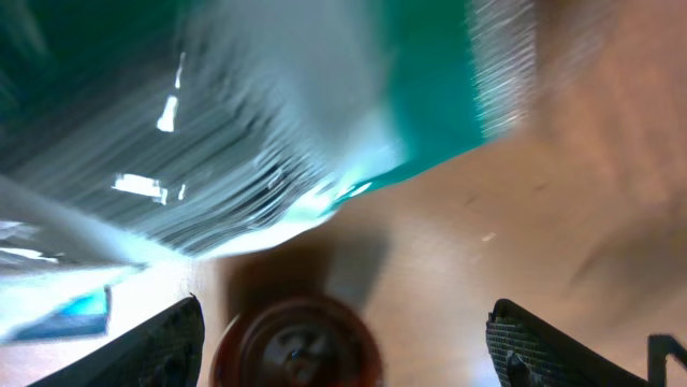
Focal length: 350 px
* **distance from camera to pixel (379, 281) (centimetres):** 19.6
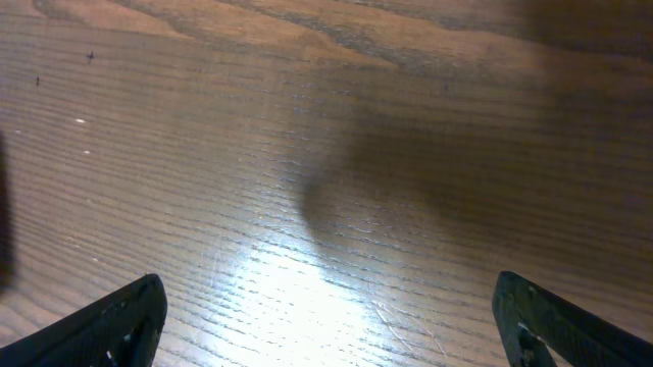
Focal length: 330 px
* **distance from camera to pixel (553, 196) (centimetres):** 13.1
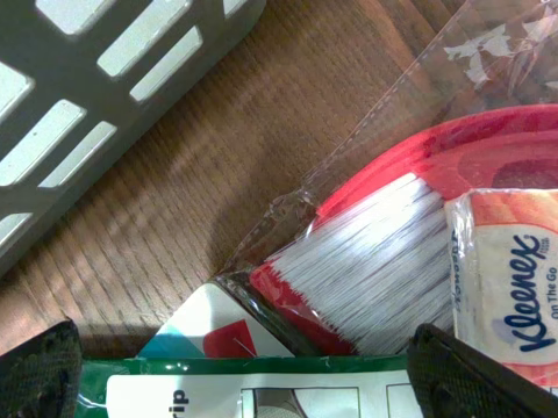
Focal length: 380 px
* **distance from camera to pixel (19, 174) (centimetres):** 8.5
